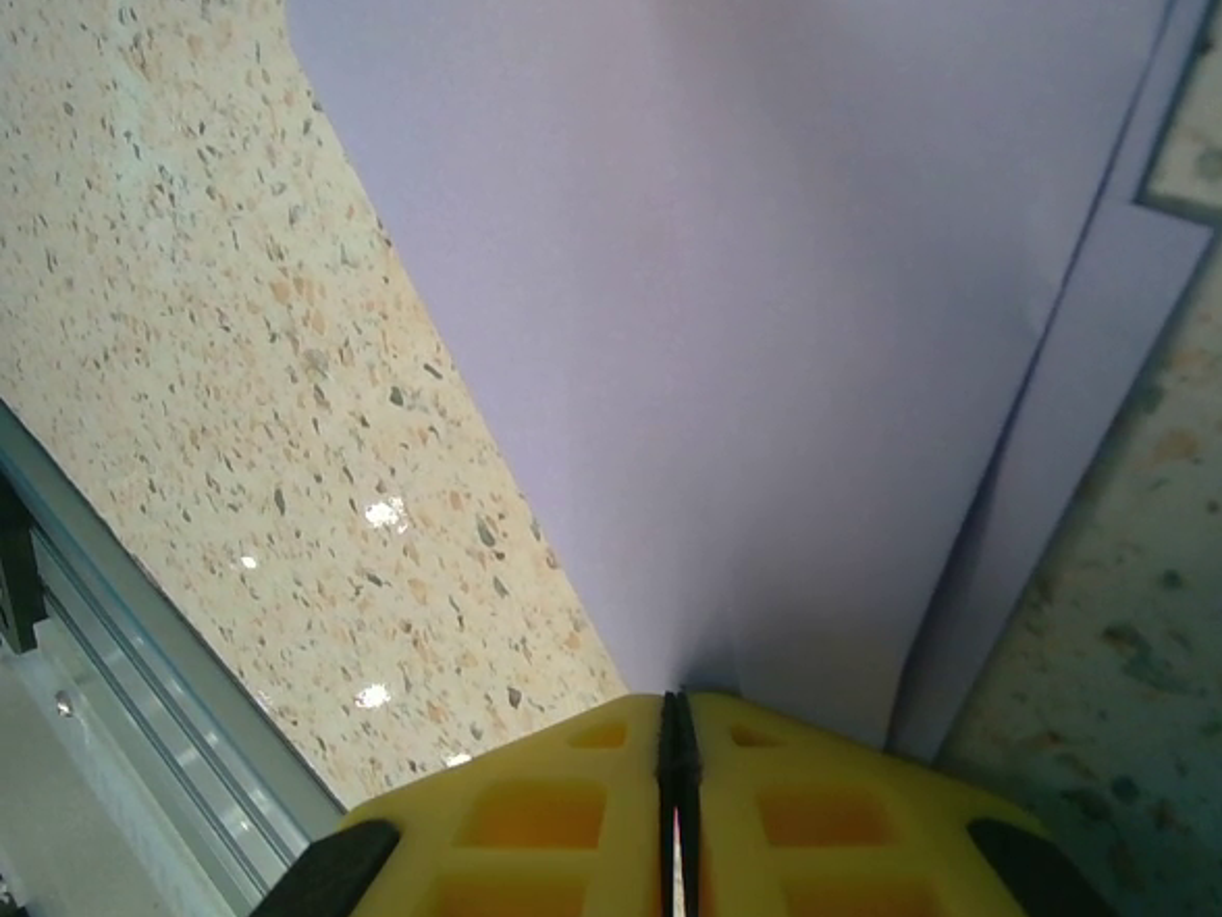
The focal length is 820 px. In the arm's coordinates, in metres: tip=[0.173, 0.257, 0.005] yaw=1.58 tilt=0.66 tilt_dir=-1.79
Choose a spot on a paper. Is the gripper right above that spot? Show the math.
Paper: pixel (732, 196)
Spot straight below the gripper: (687, 728)
Gap right in the picture ≈ 0.008 m
Gap up in the picture ≈ 0.059 m
Picture right, in the arm's axes = (cos(yaw), sin(yaw)) = (cos(1.58), sin(1.58)) = (-0.009, 1.000)
Picture up, in the arm's axes = (-sin(yaw), cos(yaw)) = (-1.000, -0.009)
Move = gap right × picture right + gap up × picture up = 0.008 × (-0.009, 1.000) + 0.059 × (-1.000, -0.009) = (-0.059, 0.007) m
Target = tip + move = (0.173, 0.257) + (-0.059, 0.007) = (0.114, 0.264) m
Length of the move = √((-0.059)² + 0.007²) = 0.059 m
Lined up (within 0.02 m)? 0.059 ≥ 0.02, so no
